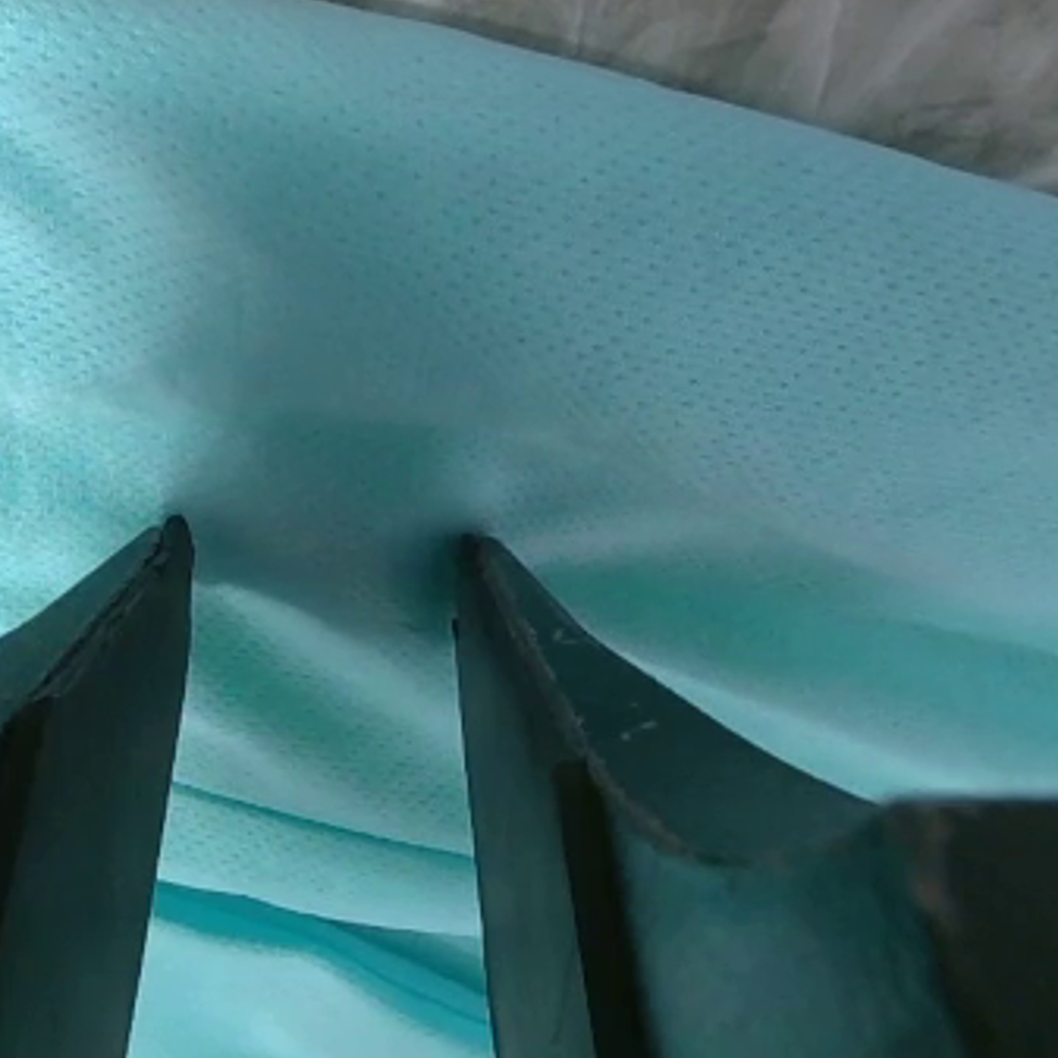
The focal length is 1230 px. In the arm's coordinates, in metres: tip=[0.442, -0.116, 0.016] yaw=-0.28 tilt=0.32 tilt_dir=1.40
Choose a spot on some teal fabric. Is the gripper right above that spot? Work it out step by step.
Teal fabric: pixel (626, 277)
Where the gripper would land: (321, 550)
Error right in the picture ~ 0.032 m
Error up in the picture ~ 0.039 m
Picture right, in the arm's axes = (cos(yaw), sin(yaw)) = (cos(-0.28), sin(-0.28)) = (0.961, -0.276)
Picture up, in the arm's axes = (-sin(yaw), cos(yaw)) = (0.276, 0.961)
Move = error right * picture right + error up * picture up = 0.032 * (0.961, -0.276) + 0.039 * (0.276, 0.961) = (0.042, 0.029) m
Target = tip + move = (0.442, -0.116) + (0.042, 0.029) = (0.484, -0.087) m
Length of the move = sqrt(0.042**2 + 0.029**2) = 0.051 m
Lined up (within 0.02 m)? 0.051 >= 0.02, so no
